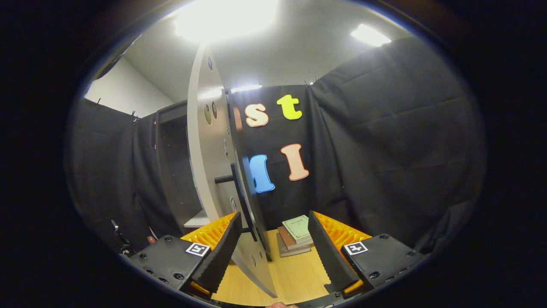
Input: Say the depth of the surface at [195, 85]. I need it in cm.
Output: 12.5 cm
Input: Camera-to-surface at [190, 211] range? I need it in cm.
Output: 53.4 cm
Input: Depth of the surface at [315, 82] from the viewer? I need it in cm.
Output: 105.8 cm
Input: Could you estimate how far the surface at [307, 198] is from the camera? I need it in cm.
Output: 95.1 cm
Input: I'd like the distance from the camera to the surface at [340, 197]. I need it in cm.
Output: 86.4 cm
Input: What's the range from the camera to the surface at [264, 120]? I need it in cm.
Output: 103.7 cm
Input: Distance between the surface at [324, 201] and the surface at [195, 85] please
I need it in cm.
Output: 104.9 cm
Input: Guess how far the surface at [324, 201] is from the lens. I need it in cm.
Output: 93.0 cm
